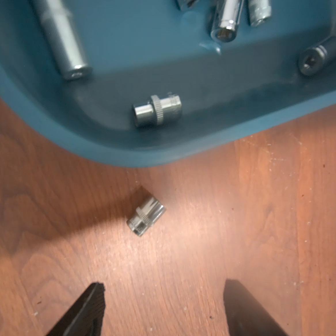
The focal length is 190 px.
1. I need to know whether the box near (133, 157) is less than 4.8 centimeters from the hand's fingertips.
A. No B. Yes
A
